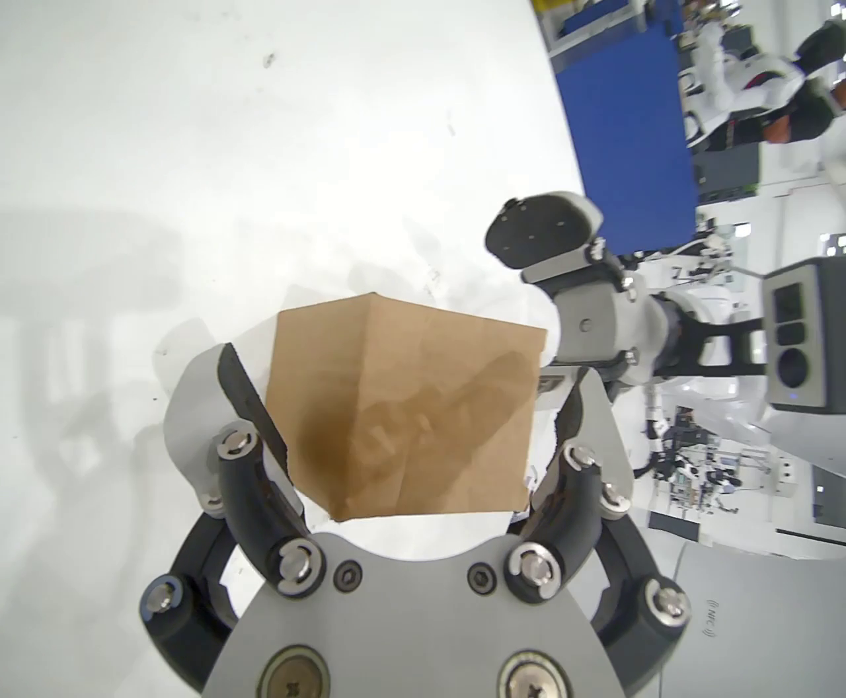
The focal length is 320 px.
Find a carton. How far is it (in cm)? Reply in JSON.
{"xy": [402, 423], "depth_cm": 11.6}
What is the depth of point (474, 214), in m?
0.296
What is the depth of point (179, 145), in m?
0.134
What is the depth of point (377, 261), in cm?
21.7
